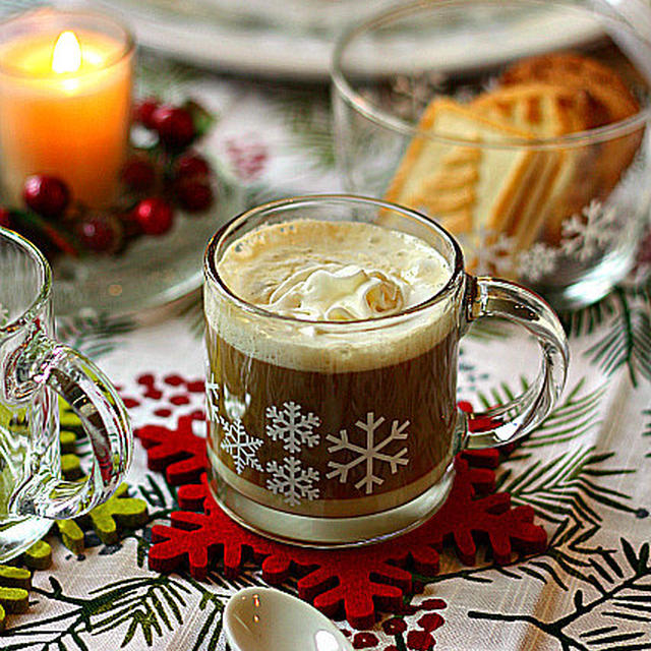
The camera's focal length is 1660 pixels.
[request] Next: overall length of the red felt snowflake coaster located at (324, 568).
[reply] approximately 12.9 centimeters
[request] In the real world, how wide is the clear glass mug handle located at (93, 419)?
[reply] approximately 2.8 centimeters
[request] i need the depth for the clear glass mug handle located at (93, 419)
[reply] approximately 50.2 centimeters
[request] Estimate how far from the lens the glass mug located at (354, 391) is.
[reply] approximately 50.6 centimeters
